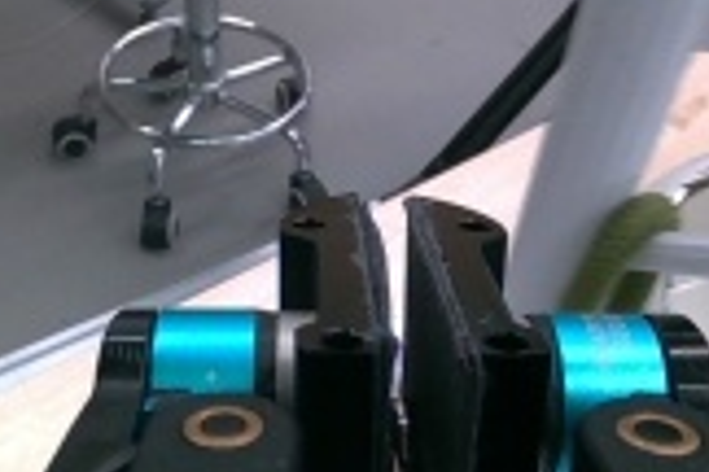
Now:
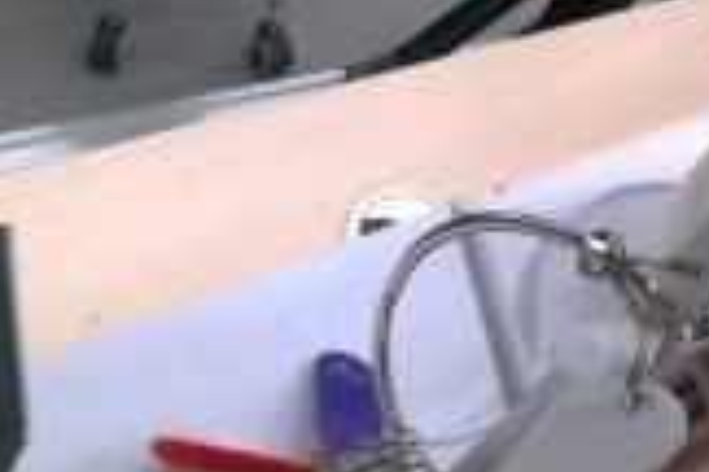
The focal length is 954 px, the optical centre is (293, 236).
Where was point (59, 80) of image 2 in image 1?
[119, 265]
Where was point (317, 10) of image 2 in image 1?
[342, 152]
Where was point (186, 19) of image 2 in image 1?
[224, 185]
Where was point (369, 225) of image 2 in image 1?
hidden
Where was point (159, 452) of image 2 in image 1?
out of view
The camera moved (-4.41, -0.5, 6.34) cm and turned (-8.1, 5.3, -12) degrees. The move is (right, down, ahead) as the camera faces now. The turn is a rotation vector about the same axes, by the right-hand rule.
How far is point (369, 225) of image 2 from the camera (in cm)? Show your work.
In image 1: hidden, so can't triangulate
Depth ≈ 36.5 cm
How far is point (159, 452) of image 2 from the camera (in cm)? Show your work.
In image 1: out of view, so can't triangulate
Depth ≈ 27.0 cm
